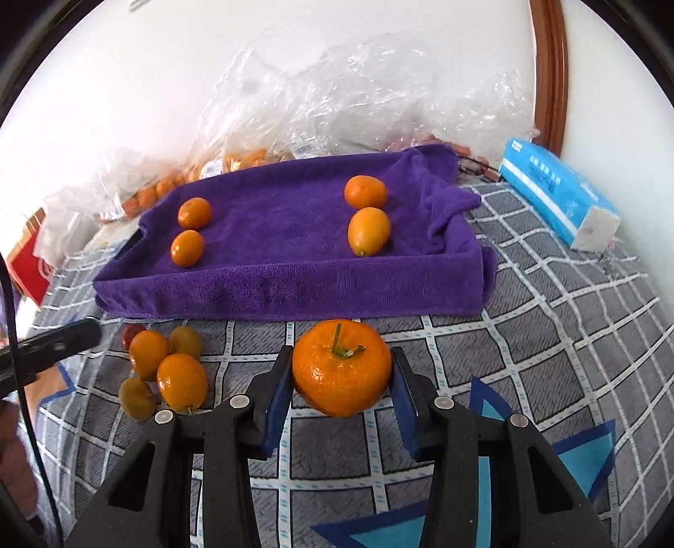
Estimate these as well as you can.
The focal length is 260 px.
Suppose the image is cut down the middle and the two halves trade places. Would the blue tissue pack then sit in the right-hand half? no
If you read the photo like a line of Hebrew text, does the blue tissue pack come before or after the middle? before
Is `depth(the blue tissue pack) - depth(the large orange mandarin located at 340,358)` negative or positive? positive
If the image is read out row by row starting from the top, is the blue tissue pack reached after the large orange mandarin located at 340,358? no
